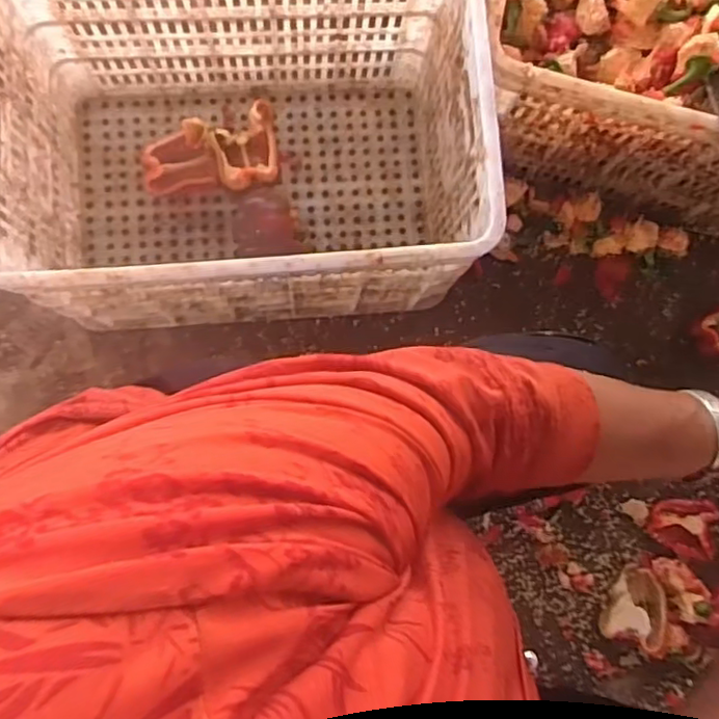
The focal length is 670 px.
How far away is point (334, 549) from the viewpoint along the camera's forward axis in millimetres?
185

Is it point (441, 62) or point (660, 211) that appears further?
point (660, 211)

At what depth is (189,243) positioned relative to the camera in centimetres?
93.8

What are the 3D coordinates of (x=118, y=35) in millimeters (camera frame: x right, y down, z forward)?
(-299, -402, 829)

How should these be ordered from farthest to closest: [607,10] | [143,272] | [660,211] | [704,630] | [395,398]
[660,211]
[704,630]
[607,10]
[143,272]
[395,398]

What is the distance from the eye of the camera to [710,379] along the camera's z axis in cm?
103.1

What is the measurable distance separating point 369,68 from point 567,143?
29.3cm

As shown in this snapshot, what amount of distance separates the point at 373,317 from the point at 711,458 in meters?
0.586

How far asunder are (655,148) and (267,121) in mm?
507

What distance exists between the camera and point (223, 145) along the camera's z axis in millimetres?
918

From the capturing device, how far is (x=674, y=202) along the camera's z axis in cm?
97.4

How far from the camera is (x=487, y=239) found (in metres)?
0.674

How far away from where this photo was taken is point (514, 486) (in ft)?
1.225

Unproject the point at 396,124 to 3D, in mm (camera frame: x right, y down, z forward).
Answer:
(55, -350, 991)

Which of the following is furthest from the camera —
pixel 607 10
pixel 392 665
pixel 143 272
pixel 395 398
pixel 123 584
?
pixel 607 10

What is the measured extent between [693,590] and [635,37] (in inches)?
29.21

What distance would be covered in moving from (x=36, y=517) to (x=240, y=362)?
0.795 metres

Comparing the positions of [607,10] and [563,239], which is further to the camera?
[563,239]

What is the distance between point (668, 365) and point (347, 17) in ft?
2.241

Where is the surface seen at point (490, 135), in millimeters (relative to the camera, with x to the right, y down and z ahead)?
(136, -232, 691)

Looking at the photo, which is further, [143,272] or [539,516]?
[539,516]

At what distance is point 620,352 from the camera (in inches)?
40.47

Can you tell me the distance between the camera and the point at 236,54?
883mm
